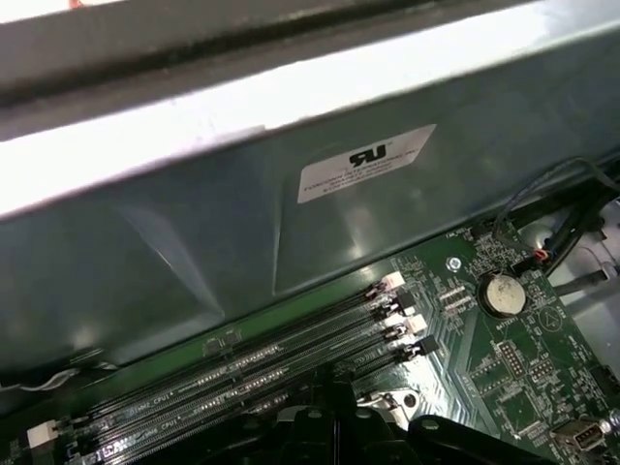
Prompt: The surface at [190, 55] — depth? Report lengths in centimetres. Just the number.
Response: 3.6

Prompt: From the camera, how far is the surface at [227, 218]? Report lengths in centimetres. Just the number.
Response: 7.8

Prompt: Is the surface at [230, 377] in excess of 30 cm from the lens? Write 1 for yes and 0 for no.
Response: 0

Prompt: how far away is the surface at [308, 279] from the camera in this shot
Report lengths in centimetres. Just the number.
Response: 17.2

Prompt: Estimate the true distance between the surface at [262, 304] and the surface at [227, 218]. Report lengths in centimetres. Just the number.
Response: 10.1

